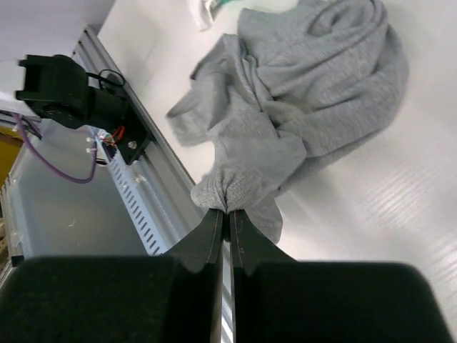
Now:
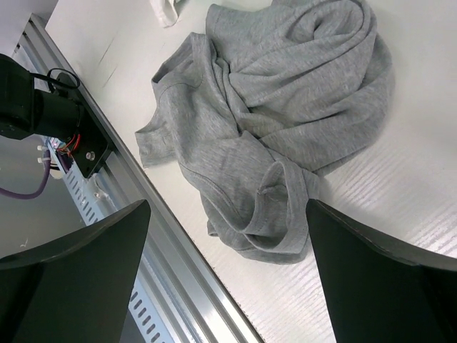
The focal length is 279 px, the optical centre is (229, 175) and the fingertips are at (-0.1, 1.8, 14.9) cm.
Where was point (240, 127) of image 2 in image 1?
[265, 114]
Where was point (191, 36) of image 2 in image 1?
[223, 36]
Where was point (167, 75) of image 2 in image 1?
[202, 69]
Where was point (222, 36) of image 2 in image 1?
[252, 36]
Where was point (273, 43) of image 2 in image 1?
[296, 38]
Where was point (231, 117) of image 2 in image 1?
[257, 104]
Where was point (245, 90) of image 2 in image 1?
[270, 81]
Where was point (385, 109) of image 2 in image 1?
[397, 94]
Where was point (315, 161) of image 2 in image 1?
[331, 143]
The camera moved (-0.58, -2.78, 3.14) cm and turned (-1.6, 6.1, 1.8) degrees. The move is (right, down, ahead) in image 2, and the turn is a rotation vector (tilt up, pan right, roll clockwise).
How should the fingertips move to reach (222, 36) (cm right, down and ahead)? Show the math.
Same point in image 1: (252, 36)
Lens distortion: small, but the shift is too small to rely on once the turn is undone
Depth by eye ≈ 28.3 cm
Right of the camera = (x - centre x) · depth / focal length = (222 - 229) · 28.3 / 279 = -0.7 cm
Down from the camera = (y - centre y) · depth / focal length = (36 - 175) · 28.3 / 279 = -14.1 cm
Offset = (right, down, depth) - fingertips = (-0.7, -14.1, 28.3) - (-0.1, 1.8, 14.9) = (-0.6, -15.9, 13.4) cm
Would closing now pinch that exact spot? no
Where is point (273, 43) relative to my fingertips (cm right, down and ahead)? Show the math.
Same point in image 1: (296, 38)
Lens distortion: small
Corrected for the turn = (296, 38) rotated by (1.6, -6.1, -1.8) degrees = (262, 29)
Shift in y = 29 - 43 = -14 px
Pixels from centre = 29 - 175 = -146 px
Depth = (focal length · move down - pixels from centre · move ahead) / shift = (279 · (-2.78) - (-146) · 3.14) / (-14) = (-775.62 - (-458.44)) / (-14) = -317.18 / (-14) = 22.7 cm
Right of the camera = (x - centre x) · depth / focal length = (273 - 229) · 22.7 / 279 = 3.6 cm
Down from the camera = (y - centre y) · depth / focal length = (43 - 175) · 22.7 / 279 = -10.7 cm
Offset = (right, down, depth) - fingertips = (3.6, -10.7, 22.7) - (-0.1, 1.8, 14.9) = (3.7, -12.5, 7.8) cm
Would closing now pinch that exact spot? no
